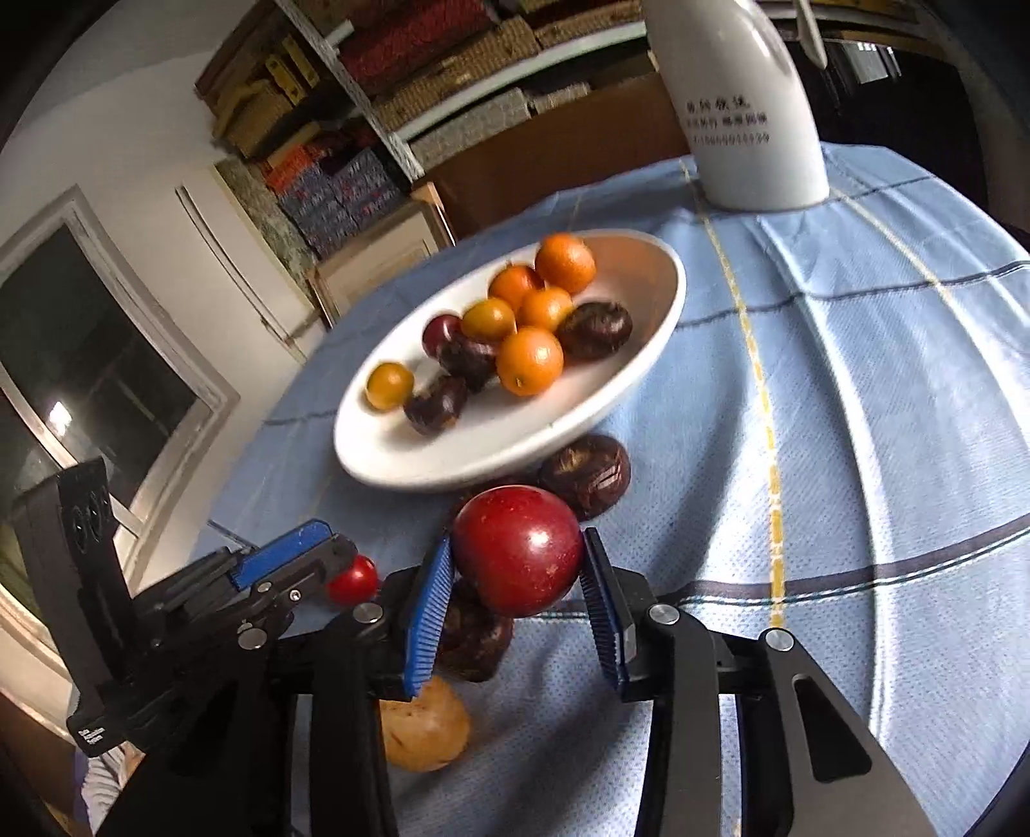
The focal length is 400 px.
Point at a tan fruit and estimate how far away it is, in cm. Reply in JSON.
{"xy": [421, 727], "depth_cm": 11.0}
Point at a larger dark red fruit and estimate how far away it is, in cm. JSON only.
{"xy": [517, 548], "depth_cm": 10.2}
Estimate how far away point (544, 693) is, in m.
0.124
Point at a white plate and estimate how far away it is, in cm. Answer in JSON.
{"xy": [618, 380], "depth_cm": 15.5}
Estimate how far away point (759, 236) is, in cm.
23.9
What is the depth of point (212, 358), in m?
1.045
